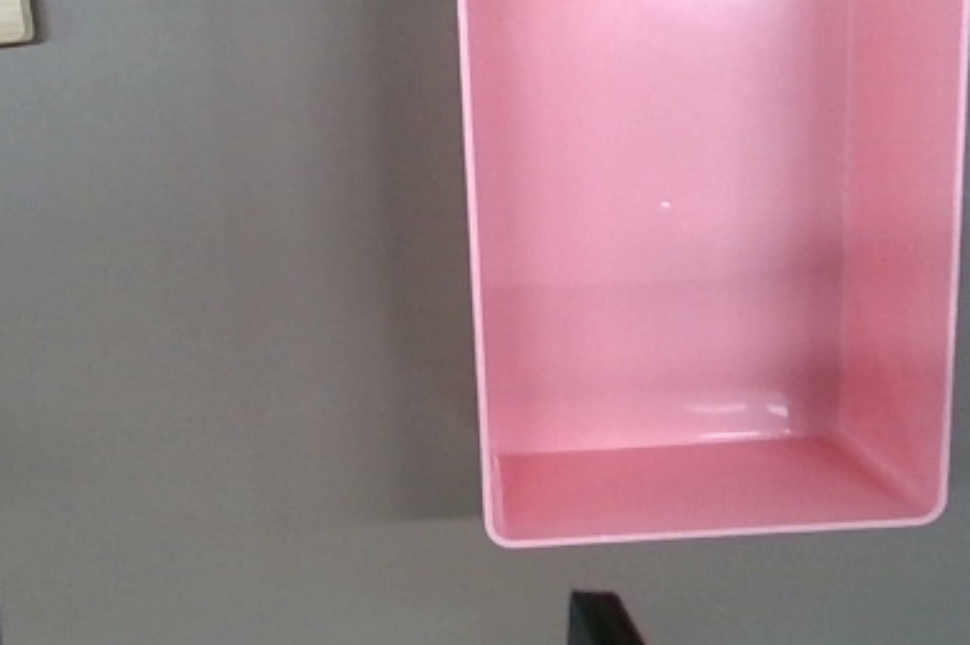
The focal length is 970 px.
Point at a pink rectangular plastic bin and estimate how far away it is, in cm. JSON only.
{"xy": [713, 88], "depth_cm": 56.2}
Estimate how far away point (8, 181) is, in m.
0.59
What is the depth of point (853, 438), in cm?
57.9
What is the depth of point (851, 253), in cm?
57.3
